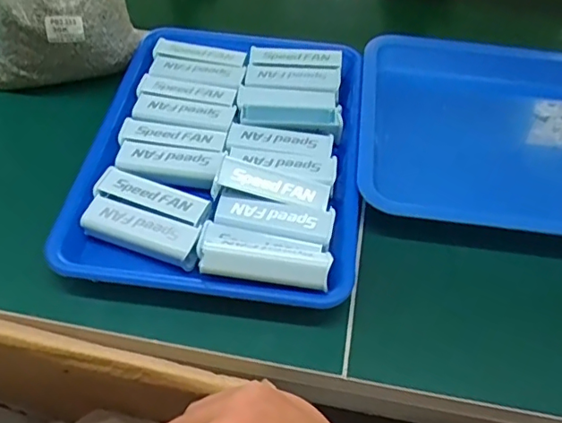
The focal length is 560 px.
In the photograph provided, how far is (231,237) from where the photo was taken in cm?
45.8

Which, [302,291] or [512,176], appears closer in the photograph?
[302,291]

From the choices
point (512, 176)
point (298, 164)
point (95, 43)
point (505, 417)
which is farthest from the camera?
point (512, 176)

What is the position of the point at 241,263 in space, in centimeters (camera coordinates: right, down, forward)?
(-3.0, 4.0, 42.5)

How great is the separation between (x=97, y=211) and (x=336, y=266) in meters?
0.208

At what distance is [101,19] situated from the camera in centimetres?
58.3

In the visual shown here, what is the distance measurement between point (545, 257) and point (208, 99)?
355 millimetres

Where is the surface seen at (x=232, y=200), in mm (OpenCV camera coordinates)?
(-42, -10, 482)

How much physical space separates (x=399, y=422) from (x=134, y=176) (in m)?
0.312

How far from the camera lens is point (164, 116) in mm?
558

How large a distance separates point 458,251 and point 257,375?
20.4 cm

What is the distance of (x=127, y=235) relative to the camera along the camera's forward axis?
468 millimetres

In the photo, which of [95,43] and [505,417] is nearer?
[505,417]

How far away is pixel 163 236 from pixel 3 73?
291 millimetres

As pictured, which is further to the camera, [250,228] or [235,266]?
[250,228]

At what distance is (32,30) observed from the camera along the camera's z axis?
0.548 m

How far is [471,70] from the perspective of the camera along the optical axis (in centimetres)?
62.1

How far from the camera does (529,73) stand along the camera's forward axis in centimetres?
61.0

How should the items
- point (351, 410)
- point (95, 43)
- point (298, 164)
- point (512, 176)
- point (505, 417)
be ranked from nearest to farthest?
point (505, 417)
point (351, 410)
point (298, 164)
point (95, 43)
point (512, 176)

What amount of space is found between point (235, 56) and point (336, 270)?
284 mm

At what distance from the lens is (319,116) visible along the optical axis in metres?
0.555

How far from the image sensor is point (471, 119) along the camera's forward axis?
64.4 centimetres

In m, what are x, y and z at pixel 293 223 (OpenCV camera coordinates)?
(0.010, 0.010, 0.469)
